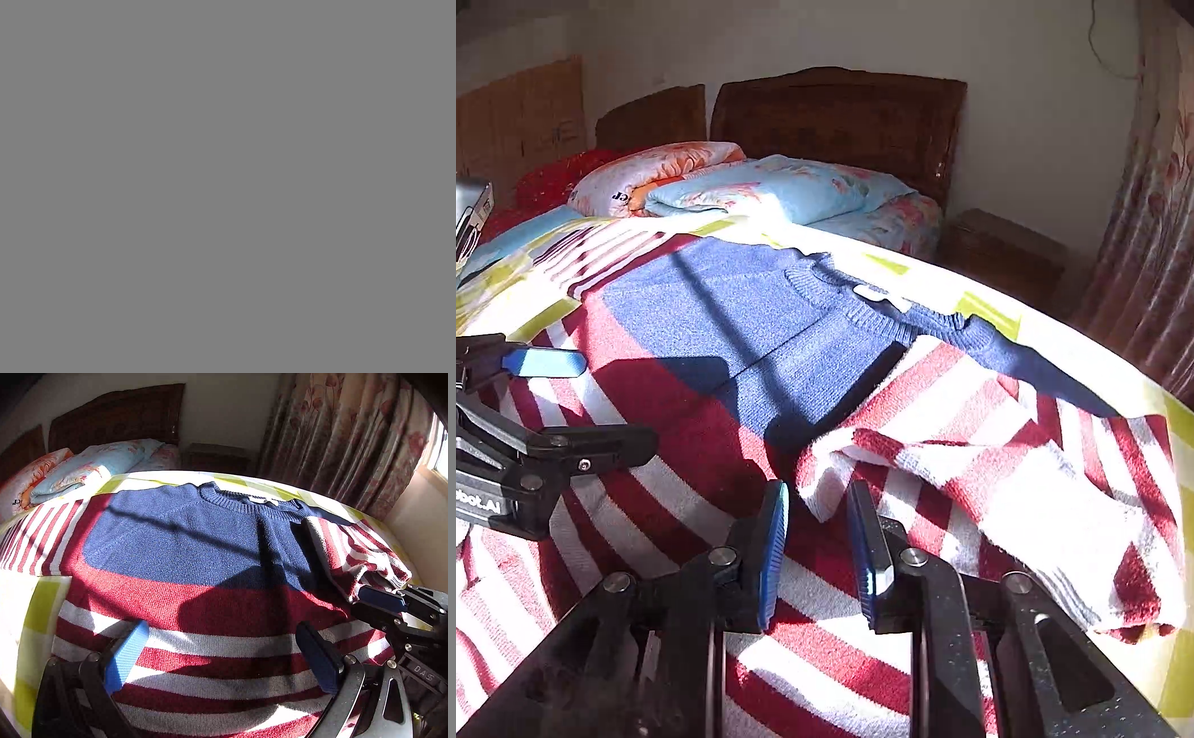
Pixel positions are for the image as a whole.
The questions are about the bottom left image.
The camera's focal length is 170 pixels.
The knit sweater @ (181, 542) nearer to the lens than the spot at (220, 715)?
no

The spot at (352, 556) nearer to the lens than the spot at (346, 577)?
no

The spot at (171, 515) nearer to the lens than the spot at (76, 554)?
no

The spot at (139, 604) nearer to the lens than the spot at (213, 476)?
yes

In three-dimensional space, how far apart are the spot at (352, 556) and the knit sweater @ (181, 542) in centimeters? Tell me briefly.
Straight line: 19.3 cm.

